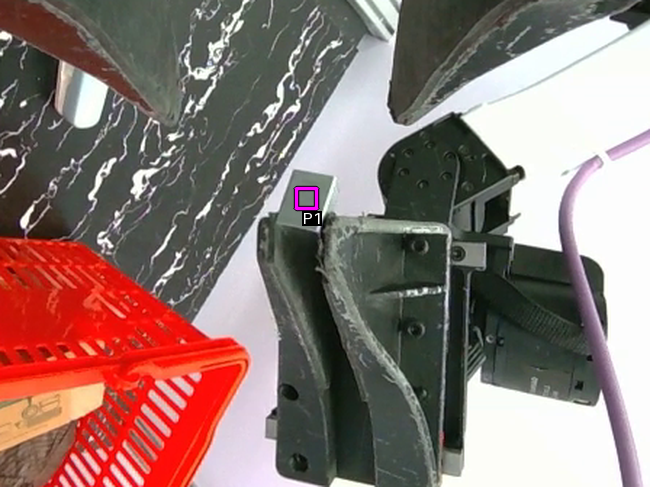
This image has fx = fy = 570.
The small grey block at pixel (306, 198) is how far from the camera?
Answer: 153 mm
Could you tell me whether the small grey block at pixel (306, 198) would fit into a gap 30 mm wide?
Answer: Yes
